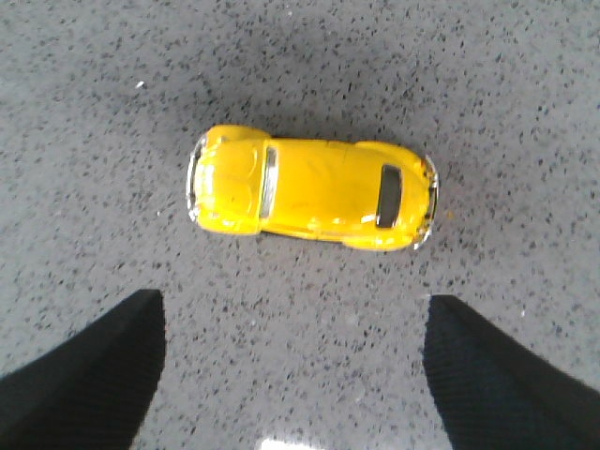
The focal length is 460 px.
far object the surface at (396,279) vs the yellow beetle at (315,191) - The surface at (396,279).
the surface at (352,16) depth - 220 millimetres.
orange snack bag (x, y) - Not found.
